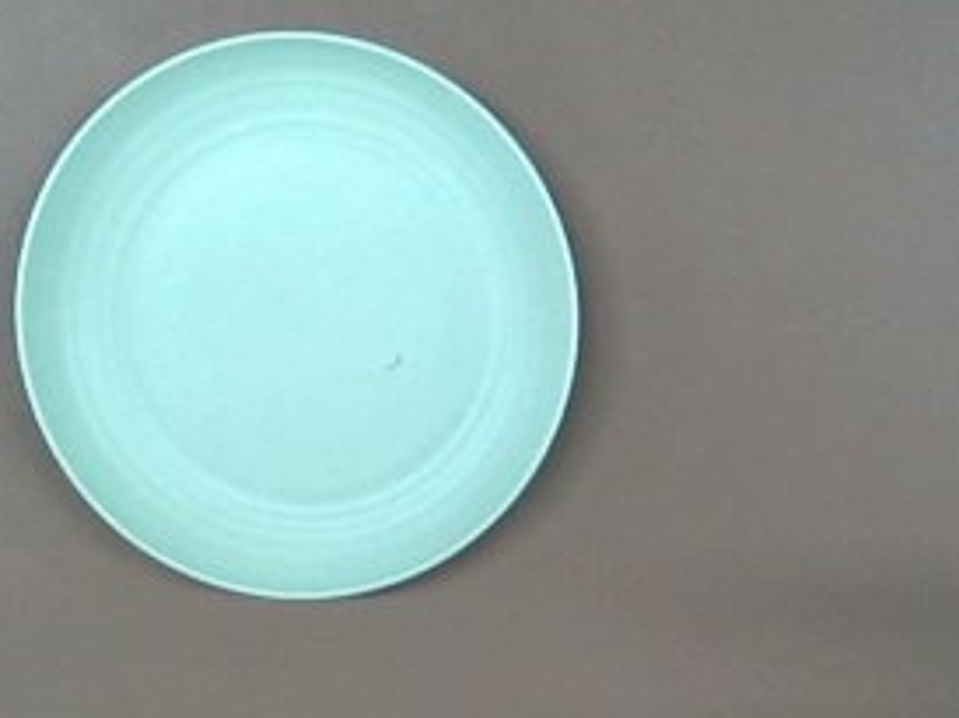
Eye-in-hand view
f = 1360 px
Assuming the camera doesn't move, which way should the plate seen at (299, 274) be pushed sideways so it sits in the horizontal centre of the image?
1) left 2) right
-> 2
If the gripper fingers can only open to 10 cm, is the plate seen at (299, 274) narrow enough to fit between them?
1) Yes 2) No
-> 2
